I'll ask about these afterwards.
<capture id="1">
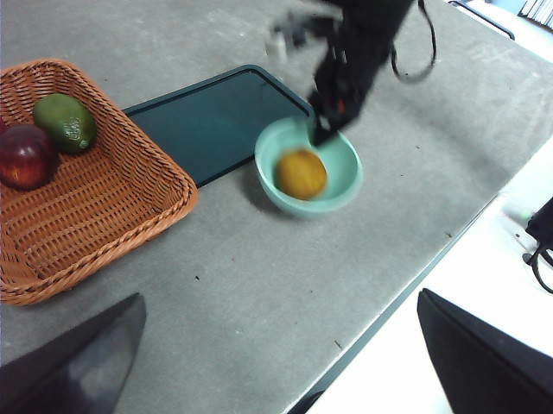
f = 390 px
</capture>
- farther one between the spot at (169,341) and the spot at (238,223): spot at (238,223)
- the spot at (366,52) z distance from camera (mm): 387
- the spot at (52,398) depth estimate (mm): 81
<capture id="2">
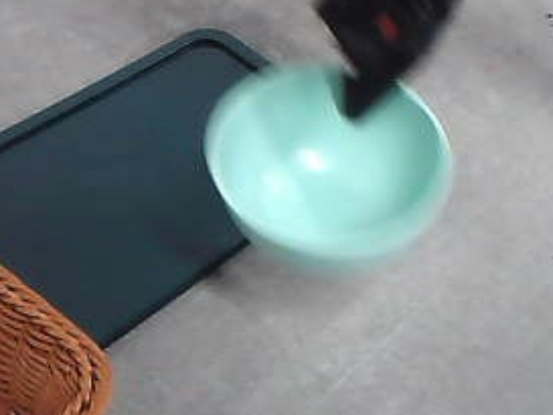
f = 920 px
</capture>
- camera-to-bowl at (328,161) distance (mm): 541
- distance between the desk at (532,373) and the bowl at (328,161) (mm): 174
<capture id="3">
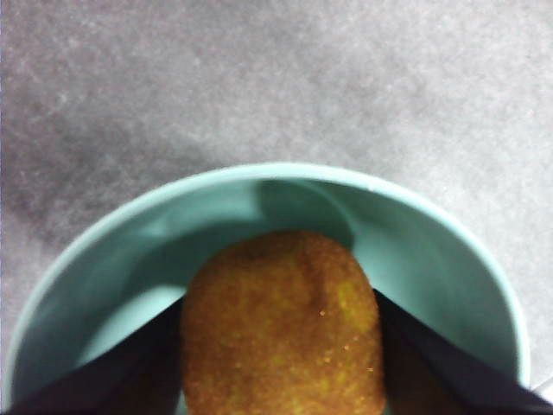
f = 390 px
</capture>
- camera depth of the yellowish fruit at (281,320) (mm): 86
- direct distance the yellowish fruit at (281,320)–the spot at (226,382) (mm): 17
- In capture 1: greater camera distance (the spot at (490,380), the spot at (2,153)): spot at (2,153)
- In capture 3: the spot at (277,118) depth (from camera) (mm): 129
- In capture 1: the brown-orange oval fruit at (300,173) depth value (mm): 457
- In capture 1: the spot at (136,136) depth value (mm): 431
